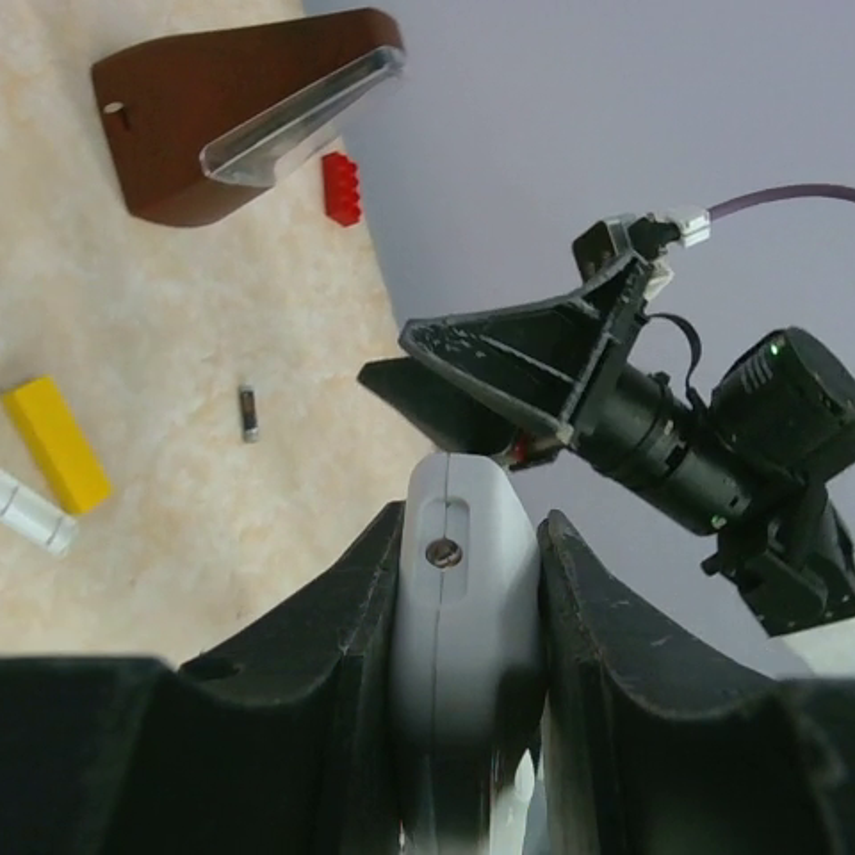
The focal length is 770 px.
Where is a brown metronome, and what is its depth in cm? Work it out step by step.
Position in the image: (225, 98)
Edges: (109, 146), (369, 94)
Size in the image = √((369 - 109)² + (146 - 94)²) = 265 px
Actual size ≈ 17.8 cm
Distance = focal length · actual size / size in the image = 770 · 17.8 / 265 = 51.7 cm
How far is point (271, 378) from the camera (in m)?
0.615
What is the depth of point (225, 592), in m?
0.526
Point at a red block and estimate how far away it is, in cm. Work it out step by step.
Position in the image: (341, 177)
Edges: (337, 152), (346, 226)
Size in the image = √((346 - 337)² + (226 - 152)²) = 75 px
Actual size ≈ 7.2 cm
Distance = focal length · actual size / size in the image = 770 · 7.2 / 75 = 73.9 cm
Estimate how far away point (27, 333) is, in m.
0.428
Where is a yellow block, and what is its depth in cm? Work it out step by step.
Position in the image: (63, 455)
Edges: (23, 384), (93, 508)
Size in the image = √((93 - 23)² + (508 - 384)²) = 142 px
Actual size ≈ 7.6 cm
Distance = focal length · actual size / size in the image = 770 · 7.6 / 142 = 41.2 cm
